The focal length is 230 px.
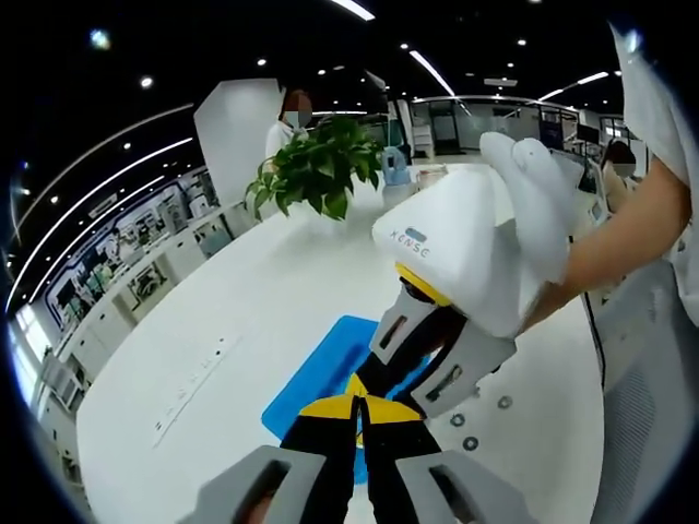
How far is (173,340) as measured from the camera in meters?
0.413

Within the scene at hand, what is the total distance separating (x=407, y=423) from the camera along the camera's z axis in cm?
7.7

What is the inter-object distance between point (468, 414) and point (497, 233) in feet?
0.704

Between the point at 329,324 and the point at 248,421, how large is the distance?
196mm

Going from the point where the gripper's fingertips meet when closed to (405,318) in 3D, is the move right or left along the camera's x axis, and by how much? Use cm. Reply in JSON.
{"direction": "right", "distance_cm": 2.8}

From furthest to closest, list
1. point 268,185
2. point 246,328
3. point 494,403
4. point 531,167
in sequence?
1. point 268,185
2. point 246,328
3. point 494,403
4. point 531,167

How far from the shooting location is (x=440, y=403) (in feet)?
0.384

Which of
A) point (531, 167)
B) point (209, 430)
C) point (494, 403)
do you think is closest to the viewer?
point (531, 167)

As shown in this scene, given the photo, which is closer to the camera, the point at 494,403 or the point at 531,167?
the point at 531,167

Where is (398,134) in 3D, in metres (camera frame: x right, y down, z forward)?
(0.296, -1.093, 1.465)

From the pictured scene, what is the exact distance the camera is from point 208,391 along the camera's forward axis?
0.284m

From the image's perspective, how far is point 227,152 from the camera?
1.887 metres

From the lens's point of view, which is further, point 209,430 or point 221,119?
point 221,119

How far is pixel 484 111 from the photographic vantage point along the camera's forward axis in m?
3.448

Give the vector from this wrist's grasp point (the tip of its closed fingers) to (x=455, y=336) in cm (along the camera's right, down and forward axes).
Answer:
(5.4, -2.5, 0.8)

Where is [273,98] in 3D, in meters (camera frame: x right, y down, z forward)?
(-1.071, -2.276, 2.070)

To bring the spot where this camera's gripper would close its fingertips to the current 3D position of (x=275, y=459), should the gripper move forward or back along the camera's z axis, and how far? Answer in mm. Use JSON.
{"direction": "back", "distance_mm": 68}

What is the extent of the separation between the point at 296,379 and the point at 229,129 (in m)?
2.680

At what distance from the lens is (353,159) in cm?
48.5

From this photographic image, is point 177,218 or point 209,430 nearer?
point 209,430

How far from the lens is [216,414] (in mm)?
248

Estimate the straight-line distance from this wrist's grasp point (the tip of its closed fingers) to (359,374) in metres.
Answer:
0.048

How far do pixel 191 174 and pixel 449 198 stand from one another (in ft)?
14.643

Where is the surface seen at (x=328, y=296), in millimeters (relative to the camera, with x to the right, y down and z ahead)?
(-56, 31, 417)

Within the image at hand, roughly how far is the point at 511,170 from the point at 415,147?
16.774 feet

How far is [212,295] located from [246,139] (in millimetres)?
2294

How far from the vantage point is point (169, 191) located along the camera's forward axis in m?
2.699
